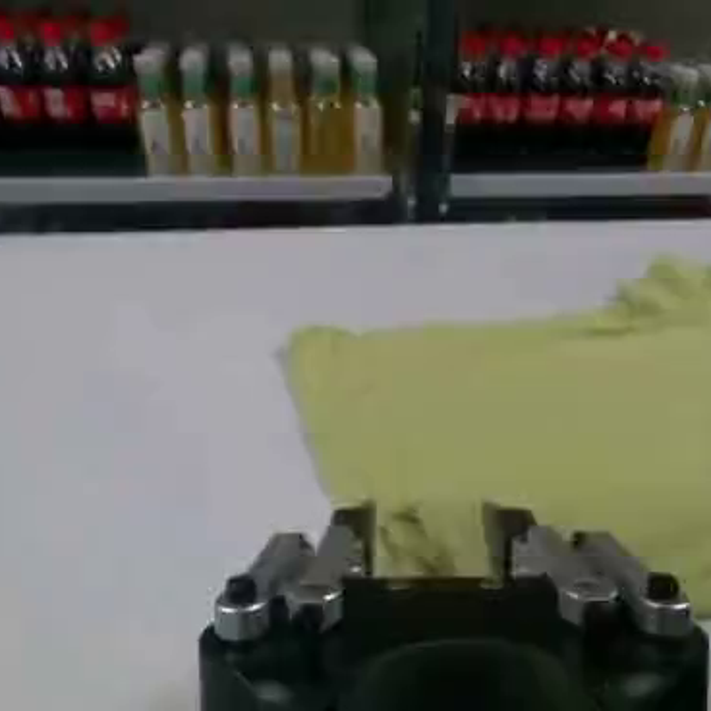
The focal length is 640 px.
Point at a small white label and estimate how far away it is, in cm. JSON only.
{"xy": [153, 118], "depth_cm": 106.9}
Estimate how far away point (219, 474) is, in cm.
32.8
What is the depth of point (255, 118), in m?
1.102
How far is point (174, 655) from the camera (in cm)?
23.6
